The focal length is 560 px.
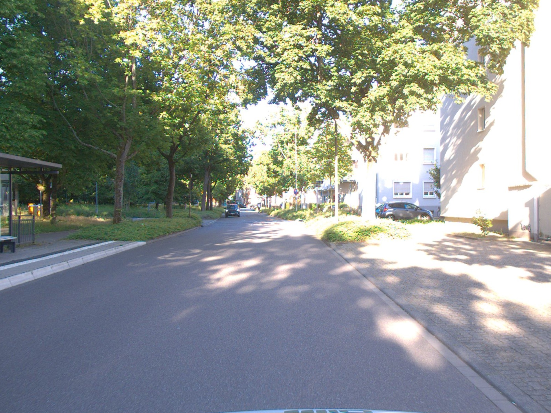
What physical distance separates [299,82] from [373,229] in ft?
20.1

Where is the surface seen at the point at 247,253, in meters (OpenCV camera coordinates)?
(-0.82, 1.31, 16.14)

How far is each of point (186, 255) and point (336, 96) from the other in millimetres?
8819

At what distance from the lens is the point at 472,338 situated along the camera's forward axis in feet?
20.3

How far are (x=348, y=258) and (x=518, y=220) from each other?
30.2 feet

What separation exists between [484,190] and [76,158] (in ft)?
66.9

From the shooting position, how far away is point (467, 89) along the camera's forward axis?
1798cm

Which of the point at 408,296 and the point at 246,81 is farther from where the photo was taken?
the point at 246,81

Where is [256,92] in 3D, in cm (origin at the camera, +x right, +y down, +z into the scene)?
(-93, -524, 2684)

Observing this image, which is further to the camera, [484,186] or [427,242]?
[484,186]

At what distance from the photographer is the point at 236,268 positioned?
12672 mm

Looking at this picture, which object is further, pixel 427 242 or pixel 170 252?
pixel 427 242

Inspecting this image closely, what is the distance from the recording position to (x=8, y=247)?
16.7 metres

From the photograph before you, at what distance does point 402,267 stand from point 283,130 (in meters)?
56.8

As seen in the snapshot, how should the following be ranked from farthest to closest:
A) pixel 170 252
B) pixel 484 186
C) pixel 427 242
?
pixel 484 186
pixel 427 242
pixel 170 252

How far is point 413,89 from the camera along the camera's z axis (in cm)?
1808

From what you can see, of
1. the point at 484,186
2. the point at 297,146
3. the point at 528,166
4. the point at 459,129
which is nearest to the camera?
the point at 528,166

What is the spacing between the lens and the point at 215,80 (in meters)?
32.8

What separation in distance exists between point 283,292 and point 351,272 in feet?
10.4

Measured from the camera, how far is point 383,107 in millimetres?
20045

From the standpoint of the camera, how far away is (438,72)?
17.1 m

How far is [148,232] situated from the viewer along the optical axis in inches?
923

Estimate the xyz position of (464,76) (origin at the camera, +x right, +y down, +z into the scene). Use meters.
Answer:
(6.20, -4.07, 18.04)
